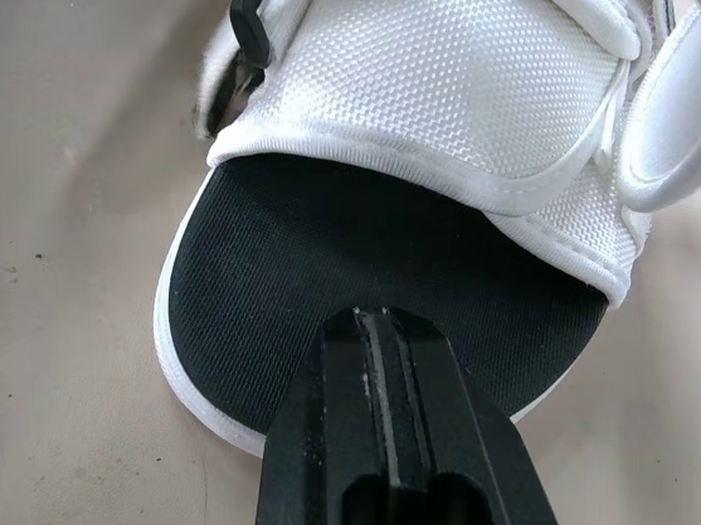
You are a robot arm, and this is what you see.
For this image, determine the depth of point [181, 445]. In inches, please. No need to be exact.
Approximately 4 in
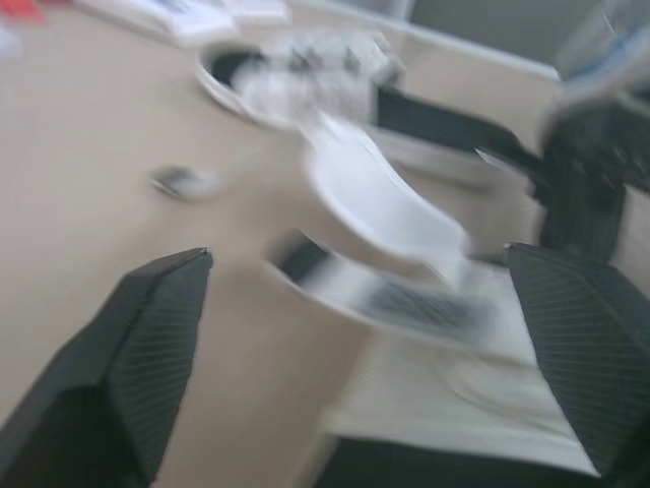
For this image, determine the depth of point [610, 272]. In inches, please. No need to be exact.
Approximately 3 in
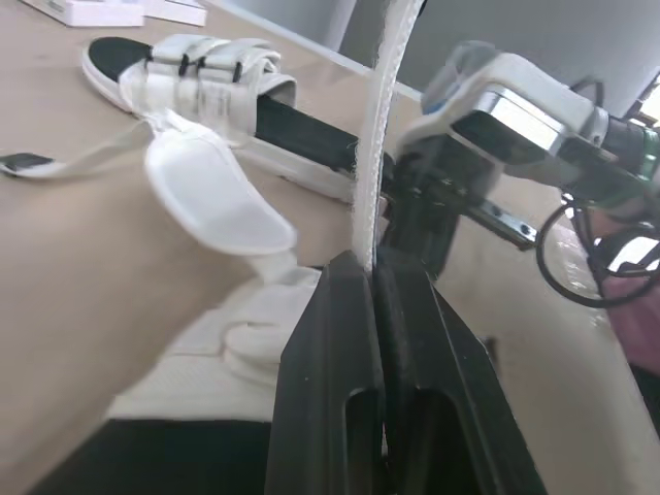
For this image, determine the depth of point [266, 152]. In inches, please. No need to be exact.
Approximately 11 in
